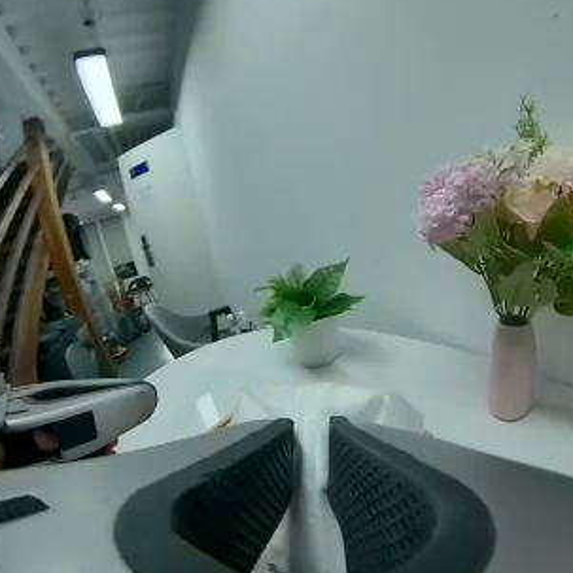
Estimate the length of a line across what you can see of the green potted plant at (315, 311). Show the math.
True size ≈ 18.6 cm
Opposite edges: (293, 267), (337, 354)
Size in pixels = √((337 - 293)² + (354 - 267)²) = 97 px
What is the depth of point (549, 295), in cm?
22.6
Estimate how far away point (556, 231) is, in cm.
18.6
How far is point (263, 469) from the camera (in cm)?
8.4
